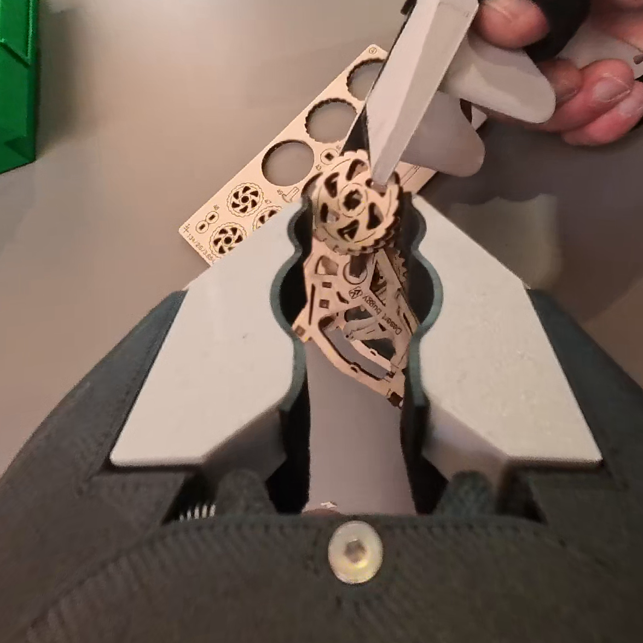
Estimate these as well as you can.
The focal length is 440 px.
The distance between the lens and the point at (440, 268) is ten centimetres.
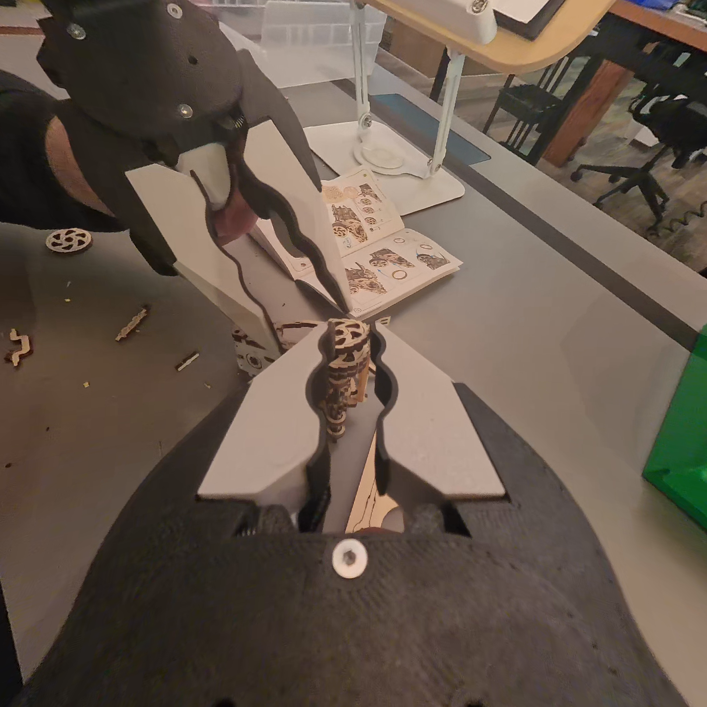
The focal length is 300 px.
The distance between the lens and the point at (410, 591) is five centimetres.
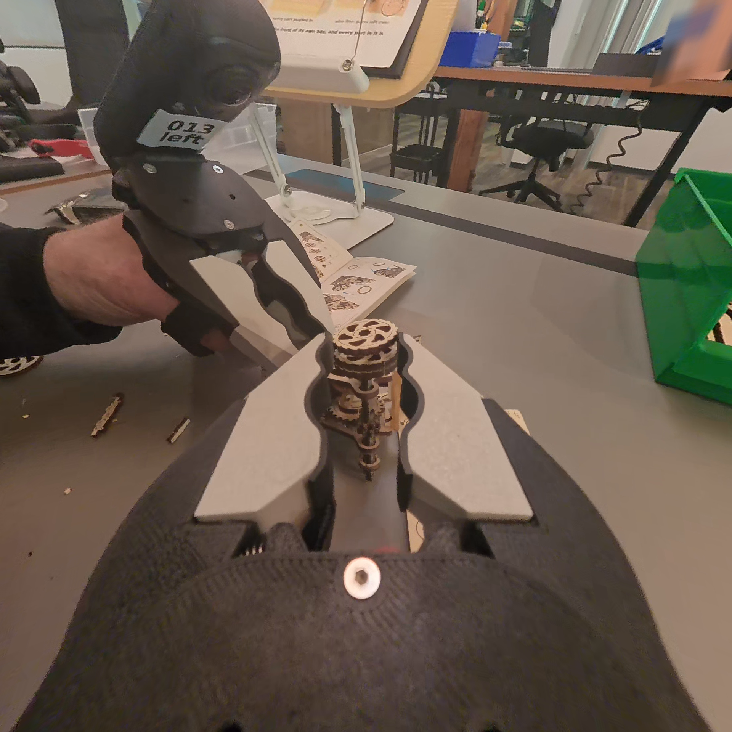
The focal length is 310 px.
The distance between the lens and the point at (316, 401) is ten centimetres.
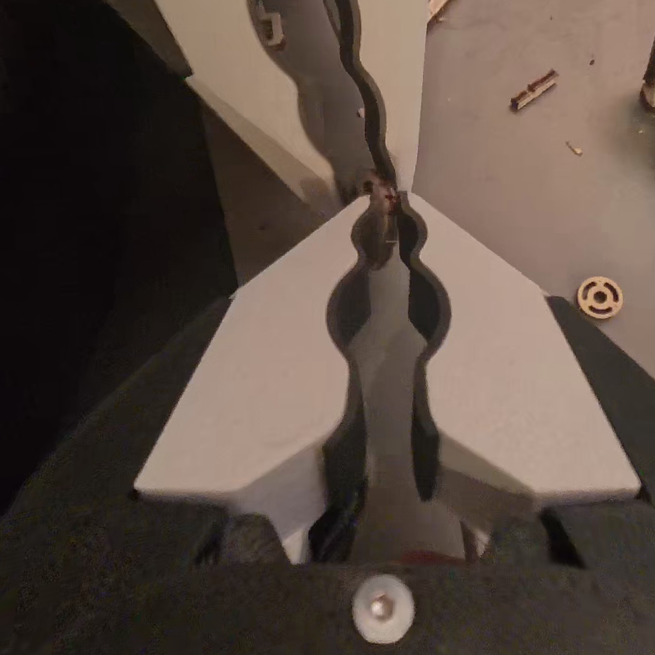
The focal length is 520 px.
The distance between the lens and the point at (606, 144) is sixteen centimetres.
